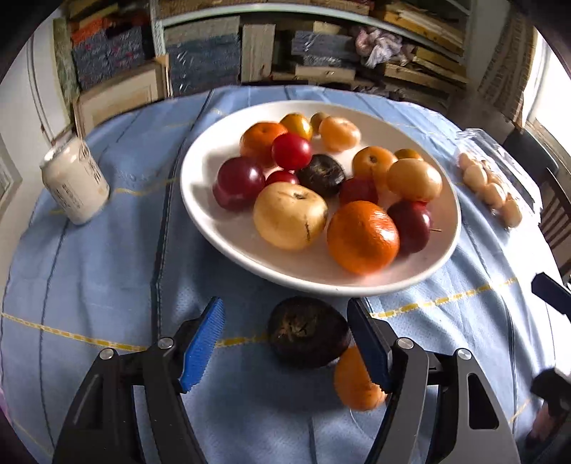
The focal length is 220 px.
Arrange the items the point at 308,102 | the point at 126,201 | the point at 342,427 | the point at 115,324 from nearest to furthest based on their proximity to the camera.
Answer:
the point at 342,427 < the point at 115,324 < the point at 126,201 < the point at 308,102

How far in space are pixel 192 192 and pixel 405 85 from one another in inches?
56.48

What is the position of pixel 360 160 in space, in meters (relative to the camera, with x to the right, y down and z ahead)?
(0.064, -0.071, 0.172)

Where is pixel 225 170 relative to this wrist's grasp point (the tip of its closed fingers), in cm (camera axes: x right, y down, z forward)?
(-4.3, -8.6, 1.2)

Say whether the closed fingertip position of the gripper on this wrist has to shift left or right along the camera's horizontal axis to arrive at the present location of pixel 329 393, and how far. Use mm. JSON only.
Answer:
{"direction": "right", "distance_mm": 25}

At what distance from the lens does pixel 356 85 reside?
1000mm

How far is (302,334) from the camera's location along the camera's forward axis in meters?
0.111

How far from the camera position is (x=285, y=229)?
4.85 inches

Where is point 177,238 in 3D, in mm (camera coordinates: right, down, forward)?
(-87, -4, 159)

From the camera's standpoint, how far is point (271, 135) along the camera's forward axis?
0.167 m

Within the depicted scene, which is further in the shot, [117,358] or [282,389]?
[282,389]

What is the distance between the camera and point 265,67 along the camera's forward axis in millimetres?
914

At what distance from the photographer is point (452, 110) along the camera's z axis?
41.07 inches

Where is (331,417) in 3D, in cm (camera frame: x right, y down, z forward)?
(2.6, 10.3, 9.7)

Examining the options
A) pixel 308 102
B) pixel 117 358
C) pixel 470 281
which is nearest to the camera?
pixel 117 358

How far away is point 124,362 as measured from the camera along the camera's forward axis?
0.062 m

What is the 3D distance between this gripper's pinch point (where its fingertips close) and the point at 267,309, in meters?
0.015

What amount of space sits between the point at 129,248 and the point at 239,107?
282 millimetres

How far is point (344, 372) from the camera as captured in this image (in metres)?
0.096

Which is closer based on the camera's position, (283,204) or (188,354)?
(188,354)

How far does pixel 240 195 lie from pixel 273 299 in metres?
0.074

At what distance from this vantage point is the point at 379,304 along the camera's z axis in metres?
0.139

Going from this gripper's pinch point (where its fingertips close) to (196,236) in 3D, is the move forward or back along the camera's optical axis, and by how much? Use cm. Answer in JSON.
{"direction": "forward", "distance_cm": 3.0}

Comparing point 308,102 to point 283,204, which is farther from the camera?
point 308,102

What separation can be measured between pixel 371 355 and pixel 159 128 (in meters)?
0.393

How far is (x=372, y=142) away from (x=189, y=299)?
258 millimetres

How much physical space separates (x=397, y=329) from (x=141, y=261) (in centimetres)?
19.8
